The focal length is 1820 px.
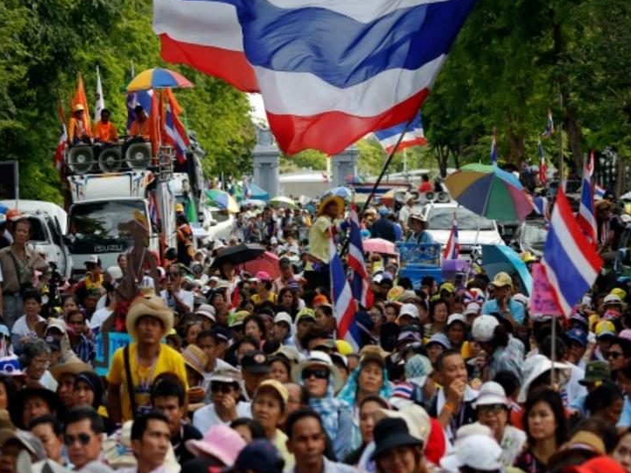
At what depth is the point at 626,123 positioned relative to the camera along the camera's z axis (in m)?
29.2

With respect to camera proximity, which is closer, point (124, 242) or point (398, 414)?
point (398, 414)

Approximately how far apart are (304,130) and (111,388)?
4030 millimetres

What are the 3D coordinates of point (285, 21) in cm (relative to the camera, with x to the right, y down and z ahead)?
(-26, -184, 1554)

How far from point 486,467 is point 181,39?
8.41 meters

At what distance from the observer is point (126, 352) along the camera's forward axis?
1202cm

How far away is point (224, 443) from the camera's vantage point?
8.18 metres

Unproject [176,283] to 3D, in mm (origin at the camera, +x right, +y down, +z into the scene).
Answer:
(-1576, 527, 20590)

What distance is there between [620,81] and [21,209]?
393 inches

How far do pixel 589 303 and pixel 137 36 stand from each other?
2862 centimetres

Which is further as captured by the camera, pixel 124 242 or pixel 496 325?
pixel 124 242

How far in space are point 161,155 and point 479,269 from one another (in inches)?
406

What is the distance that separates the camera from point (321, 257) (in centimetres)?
2159

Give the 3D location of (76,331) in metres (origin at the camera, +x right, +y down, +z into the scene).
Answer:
(-2.35, 0.94, 17.88)

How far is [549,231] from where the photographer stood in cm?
1174

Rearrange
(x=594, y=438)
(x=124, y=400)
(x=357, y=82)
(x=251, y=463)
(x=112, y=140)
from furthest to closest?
(x=112, y=140) → (x=357, y=82) → (x=124, y=400) → (x=594, y=438) → (x=251, y=463)

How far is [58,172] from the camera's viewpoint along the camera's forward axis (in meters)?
37.2

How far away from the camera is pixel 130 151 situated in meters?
33.1

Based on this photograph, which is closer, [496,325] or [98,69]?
[496,325]

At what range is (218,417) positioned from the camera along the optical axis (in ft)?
36.1

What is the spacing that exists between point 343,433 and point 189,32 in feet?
20.2

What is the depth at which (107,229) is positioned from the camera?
30782mm

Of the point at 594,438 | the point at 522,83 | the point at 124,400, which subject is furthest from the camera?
the point at 522,83
